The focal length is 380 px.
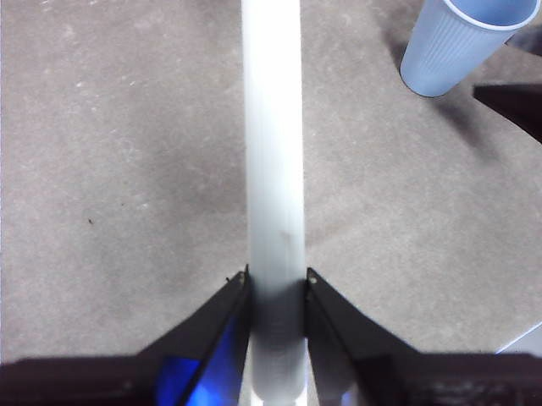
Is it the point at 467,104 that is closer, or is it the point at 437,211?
the point at 437,211

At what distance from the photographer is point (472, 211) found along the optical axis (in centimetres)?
34.9

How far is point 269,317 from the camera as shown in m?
0.115

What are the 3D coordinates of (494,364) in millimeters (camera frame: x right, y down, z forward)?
(31, 23, 55)

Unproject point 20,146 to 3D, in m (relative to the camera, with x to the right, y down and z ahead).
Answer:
(-0.225, -0.050, 0.339)

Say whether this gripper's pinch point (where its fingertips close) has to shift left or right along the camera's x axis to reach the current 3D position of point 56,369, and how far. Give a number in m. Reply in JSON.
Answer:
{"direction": "left", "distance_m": 0.033}

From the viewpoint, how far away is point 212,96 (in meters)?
0.369

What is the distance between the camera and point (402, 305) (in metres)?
0.317

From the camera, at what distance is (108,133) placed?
34.9 centimetres

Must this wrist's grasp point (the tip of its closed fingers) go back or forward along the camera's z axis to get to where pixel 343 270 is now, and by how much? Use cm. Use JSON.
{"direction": "forward", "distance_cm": 20.0}

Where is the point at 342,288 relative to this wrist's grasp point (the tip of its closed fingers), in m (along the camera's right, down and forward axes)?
(0.053, 0.040, 0.195)

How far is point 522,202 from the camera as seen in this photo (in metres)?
0.356

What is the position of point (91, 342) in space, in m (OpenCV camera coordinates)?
(-0.140, 0.104, 0.291)

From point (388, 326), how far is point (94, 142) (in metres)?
0.298

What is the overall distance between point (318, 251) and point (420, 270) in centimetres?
8.8

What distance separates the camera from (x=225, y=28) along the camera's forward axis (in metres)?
0.395

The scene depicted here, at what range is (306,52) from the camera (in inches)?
15.55

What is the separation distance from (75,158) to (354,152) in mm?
250

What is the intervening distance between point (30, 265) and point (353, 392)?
311 millimetres

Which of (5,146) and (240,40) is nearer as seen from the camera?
(5,146)

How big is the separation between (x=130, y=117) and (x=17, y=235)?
0.137 metres

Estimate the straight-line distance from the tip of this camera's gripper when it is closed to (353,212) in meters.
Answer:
0.228

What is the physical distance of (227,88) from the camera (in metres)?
0.373

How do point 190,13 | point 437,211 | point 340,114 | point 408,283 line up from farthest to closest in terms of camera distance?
point 190,13 > point 340,114 > point 437,211 > point 408,283

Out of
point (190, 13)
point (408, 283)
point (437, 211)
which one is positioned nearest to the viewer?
point (408, 283)

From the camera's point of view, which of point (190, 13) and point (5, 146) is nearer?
point (5, 146)

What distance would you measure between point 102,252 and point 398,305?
246mm
